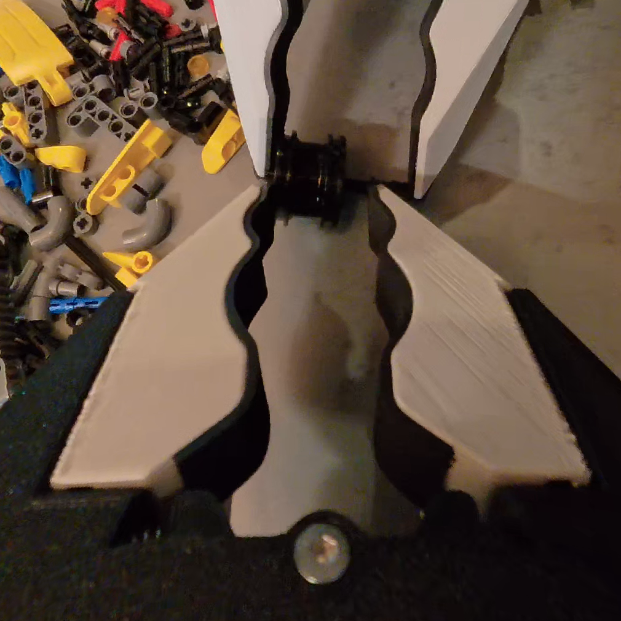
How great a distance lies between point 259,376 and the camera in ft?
0.261

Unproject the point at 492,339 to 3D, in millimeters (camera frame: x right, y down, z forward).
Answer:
(31, 4, 84)

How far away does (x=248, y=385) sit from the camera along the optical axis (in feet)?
0.255

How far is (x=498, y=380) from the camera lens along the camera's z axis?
0.254 ft

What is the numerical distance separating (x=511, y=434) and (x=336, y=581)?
0.031 meters

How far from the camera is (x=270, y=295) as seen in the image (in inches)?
6.51

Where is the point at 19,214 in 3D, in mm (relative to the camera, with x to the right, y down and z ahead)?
(-104, -36, 178)

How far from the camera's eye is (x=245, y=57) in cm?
12.9

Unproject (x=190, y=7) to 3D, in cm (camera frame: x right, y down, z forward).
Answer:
(-4.9, -12.5, 18.8)

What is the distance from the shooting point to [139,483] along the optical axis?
6.7cm

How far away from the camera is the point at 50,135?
18.5 cm

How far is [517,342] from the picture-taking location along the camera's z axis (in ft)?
0.274

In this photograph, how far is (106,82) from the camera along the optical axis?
0.183 metres
